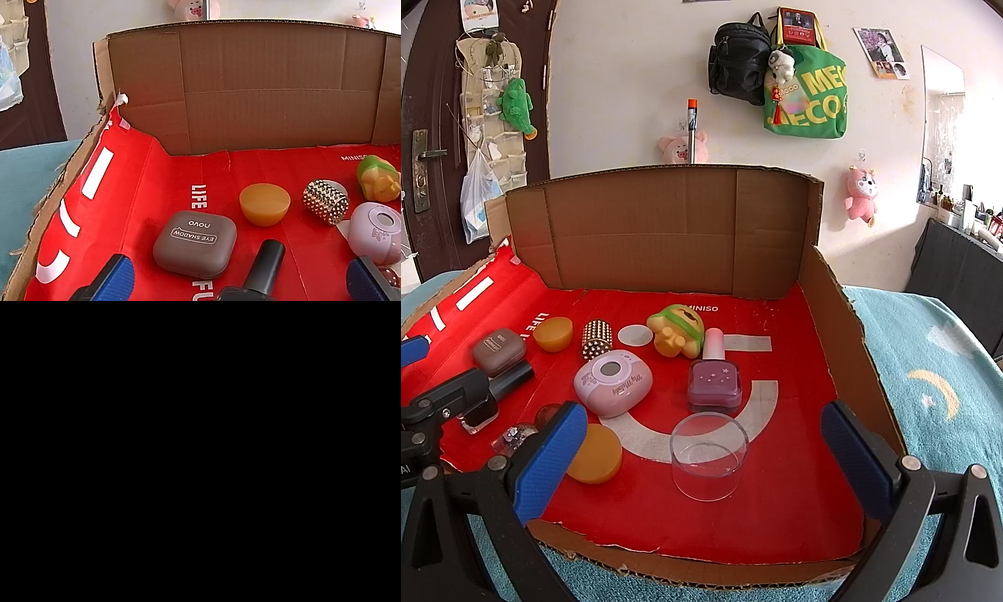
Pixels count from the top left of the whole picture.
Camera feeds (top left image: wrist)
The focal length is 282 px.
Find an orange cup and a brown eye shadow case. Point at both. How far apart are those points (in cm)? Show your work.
Orange cup: at (265, 204), depth: about 20.0 cm
Brown eye shadow case: at (194, 241), depth: about 16.9 cm
Gap in the image plane: about 5.1 cm
Depth gap = 20.0 - 16.9 = 3.1 cm
Total distance = sqrt(gap in the image plane^2 + depth gap^2) = sqrt(5.1^2 + 3.1^2) = 6.0 cm
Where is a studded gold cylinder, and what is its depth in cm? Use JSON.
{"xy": [326, 202], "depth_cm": 19.9}
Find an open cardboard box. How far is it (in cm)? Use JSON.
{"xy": [278, 90], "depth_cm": 26.6}
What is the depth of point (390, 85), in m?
0.269
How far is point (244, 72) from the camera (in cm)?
25.2
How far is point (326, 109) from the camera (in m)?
0.281
